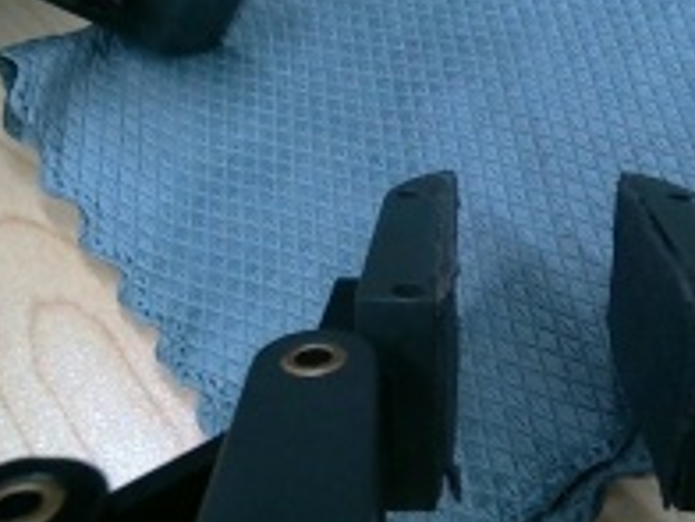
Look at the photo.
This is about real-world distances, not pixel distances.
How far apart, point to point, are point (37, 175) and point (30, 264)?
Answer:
1.9 cm
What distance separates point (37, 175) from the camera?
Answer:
15.0 cm
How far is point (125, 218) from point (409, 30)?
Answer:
6.1 cm
